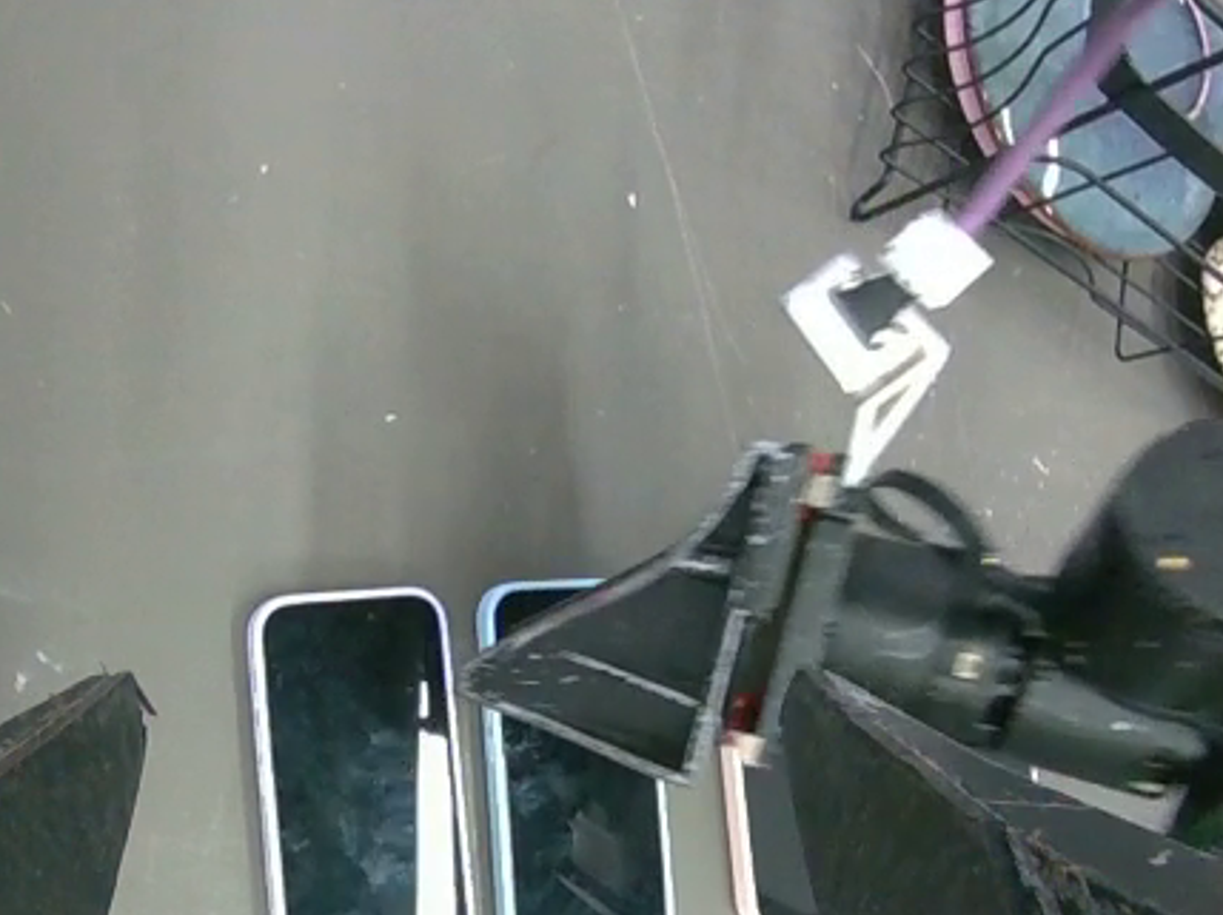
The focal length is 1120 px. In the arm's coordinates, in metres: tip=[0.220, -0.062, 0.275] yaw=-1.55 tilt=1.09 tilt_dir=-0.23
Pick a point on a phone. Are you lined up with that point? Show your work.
Phone: at (363, 819)
Where the gripper would land, going straight down: (144, 723)
Offset right in the picture: about 0.078 m
Offset up in the picture: about -0.035 m
Picture right, in the arm's axes = (cos(yaw), sin(yaw)) = (cos(-1.55), sin(-1.55)) = (0.021, -1.000)
Picture up, in the arm's axes = (-sin(yaw), cos(yaw)) = (1.000, 0.021)
Move = offset right * picture right + offset up * picture up = 0.078 * (0.021, -1.000) + (-0.035) * (1.000, 0.021) = (-0.033, -0.079) m
Goal = tip + move = (0.220, -0.062) + (-0.033, -0.079) = (0.187, -0.141) m
Distance to move = sqrt((-0.033)^2 + (-0.079)^2) = 0.086 m
Lined up (within 0.02 m)? 0.086 >= 0.02, so no
